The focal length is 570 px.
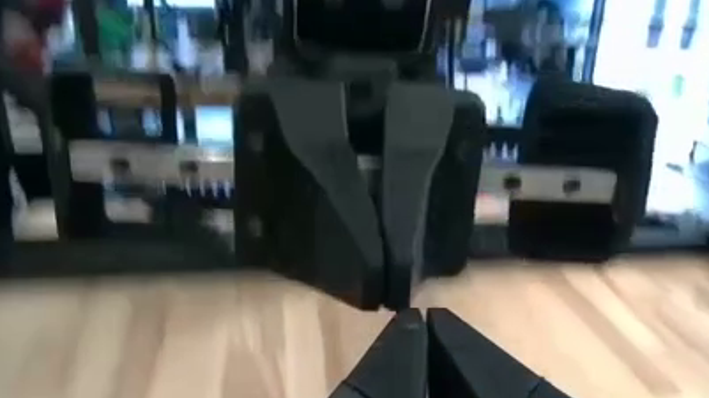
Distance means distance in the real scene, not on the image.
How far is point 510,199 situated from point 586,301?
35.1 cm

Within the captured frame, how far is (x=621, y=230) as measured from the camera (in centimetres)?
18.7

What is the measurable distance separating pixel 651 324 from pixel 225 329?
0.342m

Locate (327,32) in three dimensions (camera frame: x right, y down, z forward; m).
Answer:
(-0.008, -0.054, 0.192)

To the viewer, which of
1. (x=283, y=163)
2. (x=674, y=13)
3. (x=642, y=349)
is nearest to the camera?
(x=283, y=163)

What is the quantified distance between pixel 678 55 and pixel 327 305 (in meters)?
4.672

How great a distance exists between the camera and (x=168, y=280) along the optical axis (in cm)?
51.6

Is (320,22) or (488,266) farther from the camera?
(488,266)

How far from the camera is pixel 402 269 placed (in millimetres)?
112

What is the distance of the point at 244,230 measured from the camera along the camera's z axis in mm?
161

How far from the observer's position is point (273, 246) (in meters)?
0.159

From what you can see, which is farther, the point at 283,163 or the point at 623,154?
the point at 623,154

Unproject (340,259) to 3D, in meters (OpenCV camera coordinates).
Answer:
(-0.003, 0.013, 0.120)

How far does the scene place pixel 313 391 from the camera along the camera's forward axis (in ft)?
1.223

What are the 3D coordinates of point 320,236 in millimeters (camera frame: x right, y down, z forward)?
(-7, 8, 130)

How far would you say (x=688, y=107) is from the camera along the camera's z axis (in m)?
4.317

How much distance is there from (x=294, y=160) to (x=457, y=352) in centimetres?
7.5

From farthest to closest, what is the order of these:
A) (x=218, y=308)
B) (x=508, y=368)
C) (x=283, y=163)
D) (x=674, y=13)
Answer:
(x=674, y=13), (x=218, y=308), (x=283, y=163), (x=508, y=368)

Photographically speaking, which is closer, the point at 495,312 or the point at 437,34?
the point at 437,34

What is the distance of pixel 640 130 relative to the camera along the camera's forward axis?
0.176 m

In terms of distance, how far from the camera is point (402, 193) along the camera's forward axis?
136mm

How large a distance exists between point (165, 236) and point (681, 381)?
449mm

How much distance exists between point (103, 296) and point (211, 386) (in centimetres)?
16.5
